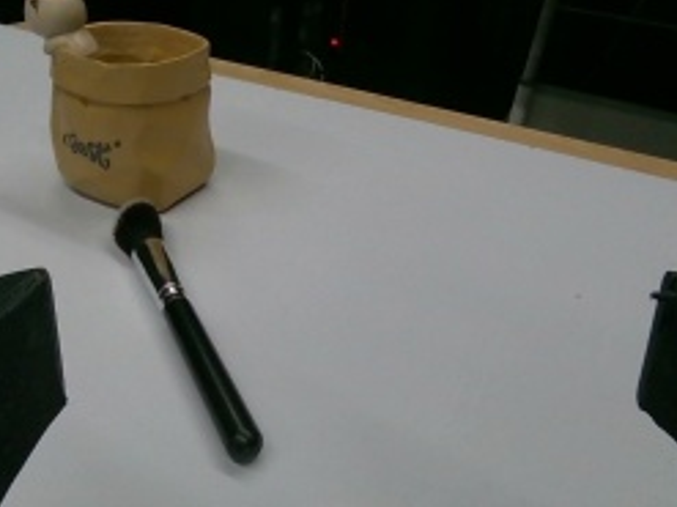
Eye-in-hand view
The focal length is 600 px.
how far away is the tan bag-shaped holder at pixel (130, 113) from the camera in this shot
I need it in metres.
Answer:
0.268
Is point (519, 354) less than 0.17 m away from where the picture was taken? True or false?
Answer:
false
